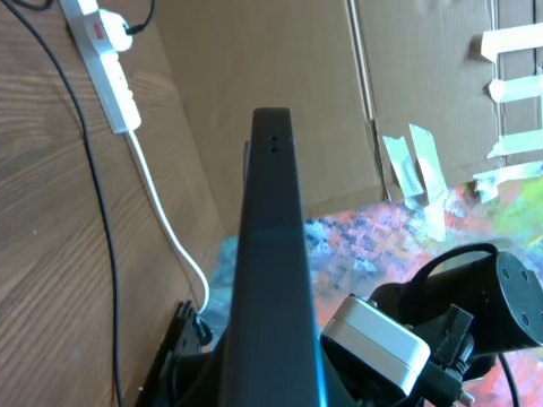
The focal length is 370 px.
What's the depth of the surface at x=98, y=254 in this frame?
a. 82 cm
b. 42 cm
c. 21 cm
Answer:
b.
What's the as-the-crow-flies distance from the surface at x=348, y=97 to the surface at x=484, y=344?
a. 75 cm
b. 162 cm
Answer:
a.
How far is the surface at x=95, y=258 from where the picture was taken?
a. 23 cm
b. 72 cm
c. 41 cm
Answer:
c.
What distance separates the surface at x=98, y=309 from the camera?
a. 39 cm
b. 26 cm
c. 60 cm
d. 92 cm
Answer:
a.
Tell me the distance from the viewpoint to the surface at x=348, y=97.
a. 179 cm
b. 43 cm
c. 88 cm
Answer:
c.
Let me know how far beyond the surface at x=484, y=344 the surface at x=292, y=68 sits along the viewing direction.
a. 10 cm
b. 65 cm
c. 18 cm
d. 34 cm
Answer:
b.
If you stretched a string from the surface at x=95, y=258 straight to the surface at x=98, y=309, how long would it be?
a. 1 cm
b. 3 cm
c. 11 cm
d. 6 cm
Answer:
d.
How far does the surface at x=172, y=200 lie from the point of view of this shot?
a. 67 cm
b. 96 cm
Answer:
a.
